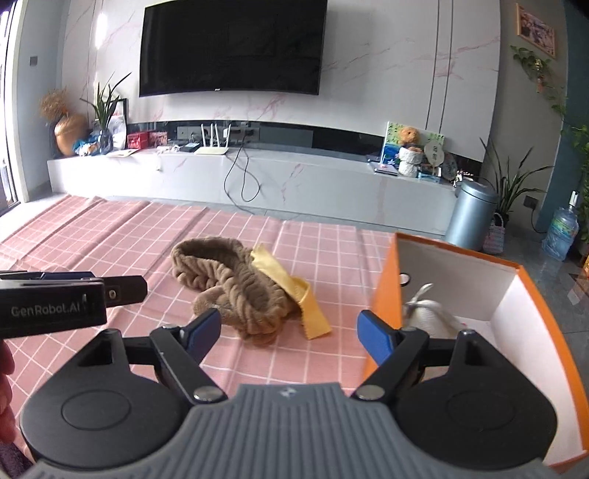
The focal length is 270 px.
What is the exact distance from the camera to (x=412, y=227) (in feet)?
5.166

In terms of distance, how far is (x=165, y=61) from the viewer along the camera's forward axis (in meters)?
1.352

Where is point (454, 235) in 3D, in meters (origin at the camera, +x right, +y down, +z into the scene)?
(0.936, -0.073, 1.394)

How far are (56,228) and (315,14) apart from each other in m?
1.582

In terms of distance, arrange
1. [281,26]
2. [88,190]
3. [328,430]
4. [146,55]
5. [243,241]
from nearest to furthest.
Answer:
[328,430]
[243,241]
[281,26]
[146,55]
[88,190]

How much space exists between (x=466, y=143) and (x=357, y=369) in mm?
1805

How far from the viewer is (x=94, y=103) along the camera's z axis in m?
1.560

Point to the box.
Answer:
(383, 294)

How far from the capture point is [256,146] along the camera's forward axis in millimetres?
1690

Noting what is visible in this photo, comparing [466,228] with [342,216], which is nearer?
[466,228]

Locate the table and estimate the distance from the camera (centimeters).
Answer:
(110, 235), 49.2 centimeters

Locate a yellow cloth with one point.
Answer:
(309,309)

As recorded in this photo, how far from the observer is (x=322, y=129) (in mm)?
1623

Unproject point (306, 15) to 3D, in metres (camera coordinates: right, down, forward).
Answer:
(0.088, -1.305, 1.139)

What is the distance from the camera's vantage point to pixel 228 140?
5.337 feet

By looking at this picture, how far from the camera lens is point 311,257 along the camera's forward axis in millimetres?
489

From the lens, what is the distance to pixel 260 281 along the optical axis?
1.207 ft

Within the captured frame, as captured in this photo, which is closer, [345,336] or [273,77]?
[345,336]

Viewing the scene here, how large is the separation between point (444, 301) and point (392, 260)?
14.9 cm

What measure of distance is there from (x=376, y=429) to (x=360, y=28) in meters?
1.833
